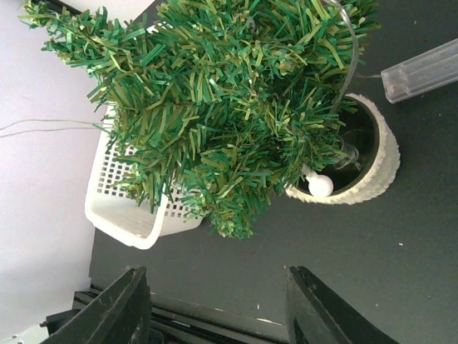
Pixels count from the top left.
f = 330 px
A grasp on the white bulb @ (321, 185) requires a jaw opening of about 1.5 centimetres.
